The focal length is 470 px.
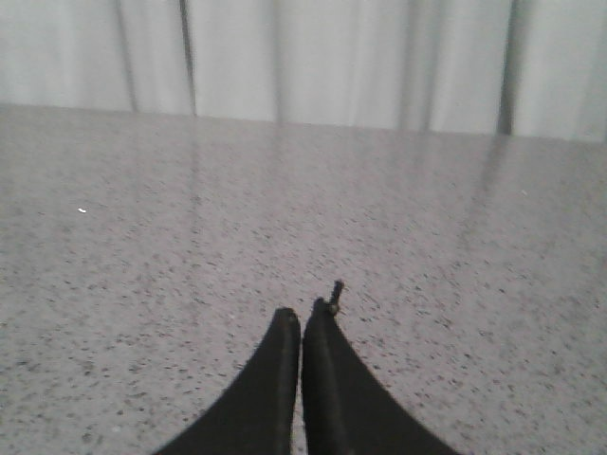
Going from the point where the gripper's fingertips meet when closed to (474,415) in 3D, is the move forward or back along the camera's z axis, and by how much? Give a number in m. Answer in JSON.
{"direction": "forward", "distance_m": 0.084}

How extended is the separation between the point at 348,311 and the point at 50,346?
5.78 inches

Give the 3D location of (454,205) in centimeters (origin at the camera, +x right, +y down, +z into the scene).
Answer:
(13.0, -0.3, 40.6)

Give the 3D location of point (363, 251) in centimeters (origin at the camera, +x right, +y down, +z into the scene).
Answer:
(4.1, 2.9, 31.8)

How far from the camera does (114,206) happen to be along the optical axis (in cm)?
35.0

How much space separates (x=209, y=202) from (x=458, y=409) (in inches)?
9.29

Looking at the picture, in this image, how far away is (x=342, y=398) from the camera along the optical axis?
75 millimetres

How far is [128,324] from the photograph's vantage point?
0.767 feet

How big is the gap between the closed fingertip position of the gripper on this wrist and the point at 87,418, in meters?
0.12

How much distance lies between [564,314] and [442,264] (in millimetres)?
74

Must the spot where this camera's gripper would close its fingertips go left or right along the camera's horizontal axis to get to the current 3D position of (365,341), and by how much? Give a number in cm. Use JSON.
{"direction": "right", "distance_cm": 3.1}

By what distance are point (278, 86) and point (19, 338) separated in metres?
0.43

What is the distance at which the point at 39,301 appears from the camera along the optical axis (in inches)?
9.61

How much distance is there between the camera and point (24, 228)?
0.31 metres

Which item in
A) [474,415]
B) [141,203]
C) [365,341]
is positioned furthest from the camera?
[141,203]

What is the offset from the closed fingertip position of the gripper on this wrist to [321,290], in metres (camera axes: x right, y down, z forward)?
(0.010, 0.015, 0.157)

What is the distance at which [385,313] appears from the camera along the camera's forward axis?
0.26m

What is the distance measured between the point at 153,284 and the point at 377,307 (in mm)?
127

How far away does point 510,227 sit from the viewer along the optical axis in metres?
0.37

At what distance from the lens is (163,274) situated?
274mm

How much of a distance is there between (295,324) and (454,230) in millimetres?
285

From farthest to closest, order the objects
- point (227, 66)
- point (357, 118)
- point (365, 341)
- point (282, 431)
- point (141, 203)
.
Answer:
1. point (357, 118)
2. point (227, 66)
3. point (141, 203)
4. point (365, 341)
5. point (282, 431)

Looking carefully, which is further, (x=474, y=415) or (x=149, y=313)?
(x=149, y=313)

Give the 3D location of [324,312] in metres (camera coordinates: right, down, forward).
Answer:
(0.005, 0.025, 0.113)

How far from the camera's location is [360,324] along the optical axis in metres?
0.25

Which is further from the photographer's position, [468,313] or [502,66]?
[502,66]

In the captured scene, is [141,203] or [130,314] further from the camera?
[141,203]
